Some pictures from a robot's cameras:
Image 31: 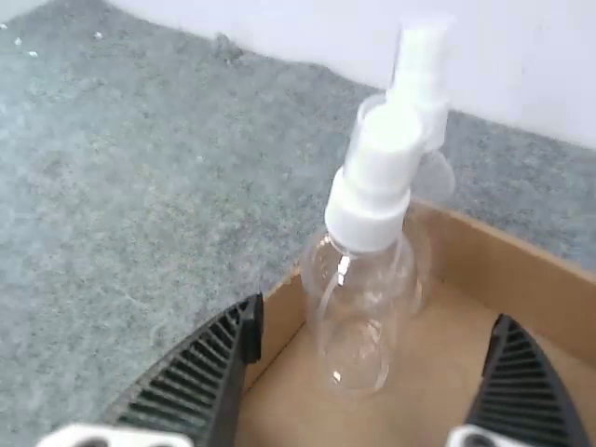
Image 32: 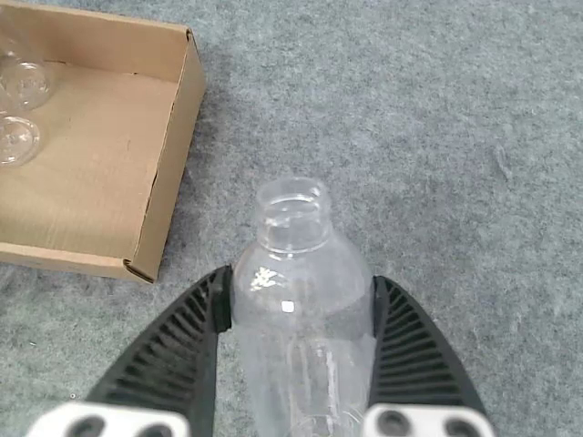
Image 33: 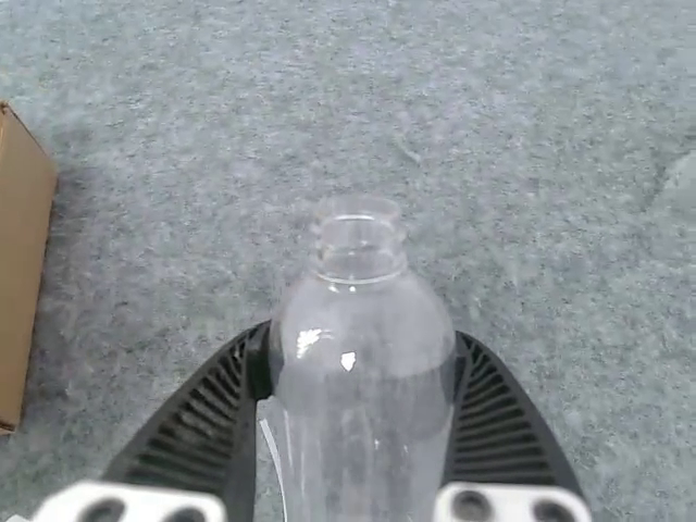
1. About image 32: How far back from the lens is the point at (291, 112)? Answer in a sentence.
It's roughly 31.2 centimetres from the lens.
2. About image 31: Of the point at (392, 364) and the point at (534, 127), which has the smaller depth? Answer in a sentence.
The closer one is the point at (392, 364).
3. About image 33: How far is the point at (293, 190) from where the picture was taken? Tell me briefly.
Estimated at 29.4 centimetres.
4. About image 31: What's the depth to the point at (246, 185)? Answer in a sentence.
I'd say 29.8 centimetres.
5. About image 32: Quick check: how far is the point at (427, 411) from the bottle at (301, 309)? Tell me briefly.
About 5.6 centimetres apart.
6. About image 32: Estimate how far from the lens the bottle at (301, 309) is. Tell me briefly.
Looks like 12.5 centimetres.
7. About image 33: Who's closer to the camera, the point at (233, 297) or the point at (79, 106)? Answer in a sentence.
The point at (233, 297) is nearer the lens.
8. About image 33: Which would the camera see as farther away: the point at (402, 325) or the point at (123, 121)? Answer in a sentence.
That would be the point at (123, 121).
